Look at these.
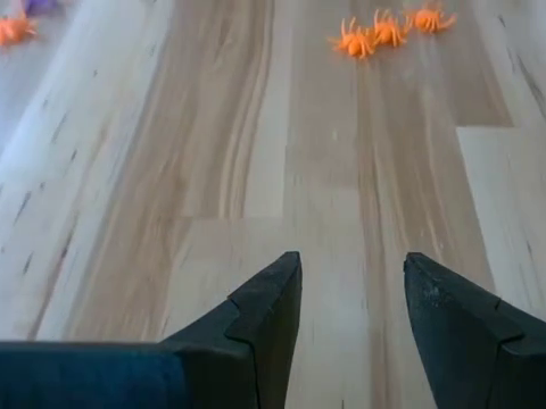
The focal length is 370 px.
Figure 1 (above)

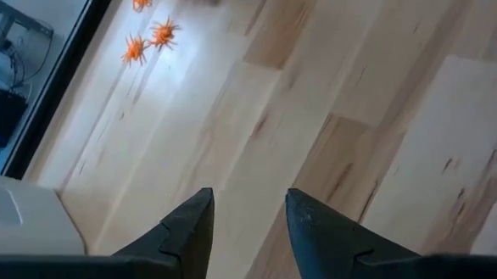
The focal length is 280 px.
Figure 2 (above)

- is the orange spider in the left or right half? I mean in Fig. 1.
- Right
